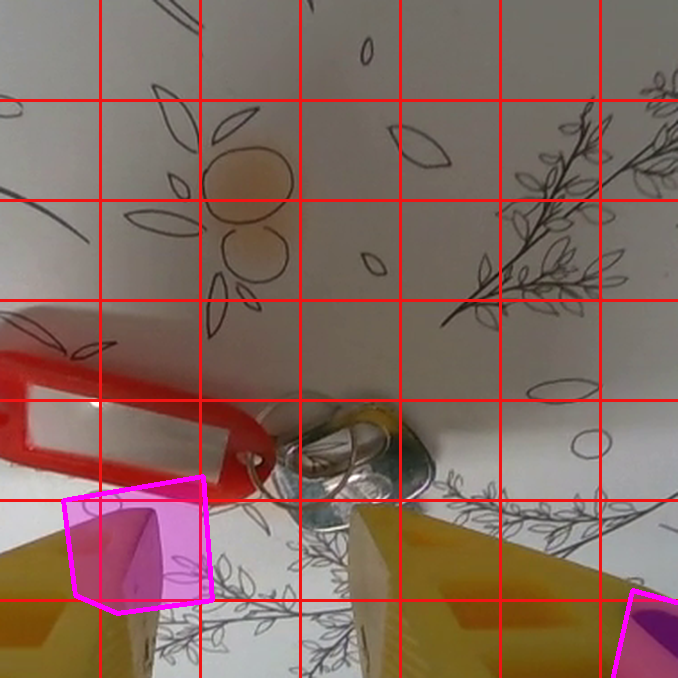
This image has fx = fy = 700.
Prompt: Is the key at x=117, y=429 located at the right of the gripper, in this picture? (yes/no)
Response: no

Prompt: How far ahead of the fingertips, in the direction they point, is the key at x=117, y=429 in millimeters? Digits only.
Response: 19

